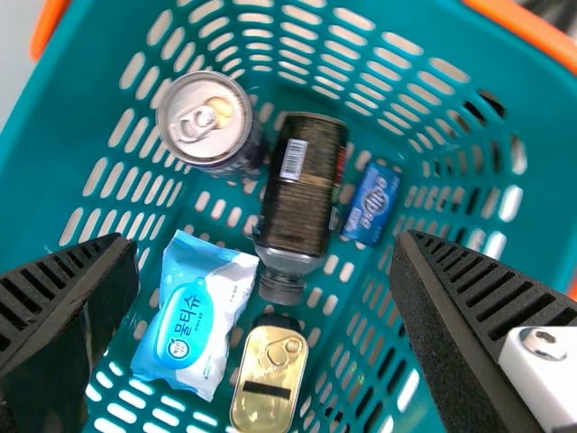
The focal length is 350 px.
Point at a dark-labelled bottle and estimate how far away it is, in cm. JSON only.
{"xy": [297, 194], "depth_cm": 28.9}
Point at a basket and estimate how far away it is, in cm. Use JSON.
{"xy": [91, 86], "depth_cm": 17.5}
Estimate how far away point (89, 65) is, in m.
0.17
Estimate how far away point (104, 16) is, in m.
0.16
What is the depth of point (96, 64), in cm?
17.1
